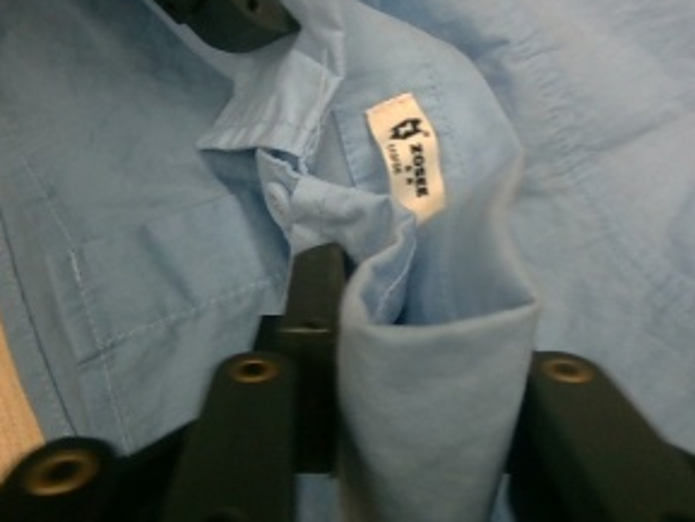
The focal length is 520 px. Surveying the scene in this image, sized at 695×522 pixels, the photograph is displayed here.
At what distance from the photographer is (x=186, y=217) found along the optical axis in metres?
0.14

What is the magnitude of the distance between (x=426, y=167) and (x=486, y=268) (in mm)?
27

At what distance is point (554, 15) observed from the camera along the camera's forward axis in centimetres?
16.1

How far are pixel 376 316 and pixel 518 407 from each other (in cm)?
2.7

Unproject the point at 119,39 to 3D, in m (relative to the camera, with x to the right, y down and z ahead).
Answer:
(-0.067, -0.065, 0.151)

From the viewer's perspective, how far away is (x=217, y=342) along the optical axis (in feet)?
0.42

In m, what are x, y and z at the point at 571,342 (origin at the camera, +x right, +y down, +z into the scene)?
(0.058, 0.021, 0.136)

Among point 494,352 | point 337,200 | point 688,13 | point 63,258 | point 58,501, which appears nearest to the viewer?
point 58,501

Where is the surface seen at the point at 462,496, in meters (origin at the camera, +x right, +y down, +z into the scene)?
(0.015, 0.031, 0.069)

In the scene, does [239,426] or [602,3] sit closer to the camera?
[239,426]

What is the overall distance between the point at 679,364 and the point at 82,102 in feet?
0.58

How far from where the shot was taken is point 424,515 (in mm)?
69

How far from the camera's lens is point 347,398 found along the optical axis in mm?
74

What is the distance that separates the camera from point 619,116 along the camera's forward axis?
0.15 metres

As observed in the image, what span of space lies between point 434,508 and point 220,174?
0.336 ft

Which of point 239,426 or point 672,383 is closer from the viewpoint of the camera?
point 239,426

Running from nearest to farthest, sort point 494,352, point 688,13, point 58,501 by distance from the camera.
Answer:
point 58,501 < point 494,352 < point 688,13

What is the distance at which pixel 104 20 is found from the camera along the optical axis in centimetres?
15.2

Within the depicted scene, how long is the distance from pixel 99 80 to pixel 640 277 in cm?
16.1

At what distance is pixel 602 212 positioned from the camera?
5.83 inches

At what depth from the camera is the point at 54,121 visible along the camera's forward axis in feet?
0.46

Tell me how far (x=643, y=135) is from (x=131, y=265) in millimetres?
149

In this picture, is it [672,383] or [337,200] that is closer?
[337,200]
